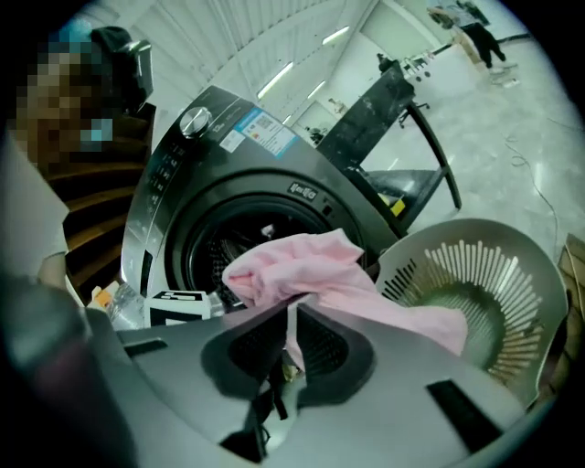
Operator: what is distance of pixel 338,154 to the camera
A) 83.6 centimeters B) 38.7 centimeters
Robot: B
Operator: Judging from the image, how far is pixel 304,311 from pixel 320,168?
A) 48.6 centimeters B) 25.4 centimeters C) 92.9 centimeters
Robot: B
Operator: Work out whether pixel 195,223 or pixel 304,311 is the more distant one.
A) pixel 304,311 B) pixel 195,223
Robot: B
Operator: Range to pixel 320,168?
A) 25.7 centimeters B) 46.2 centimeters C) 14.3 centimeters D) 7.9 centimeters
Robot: A
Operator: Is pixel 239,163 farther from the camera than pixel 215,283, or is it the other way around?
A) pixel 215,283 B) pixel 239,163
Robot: A
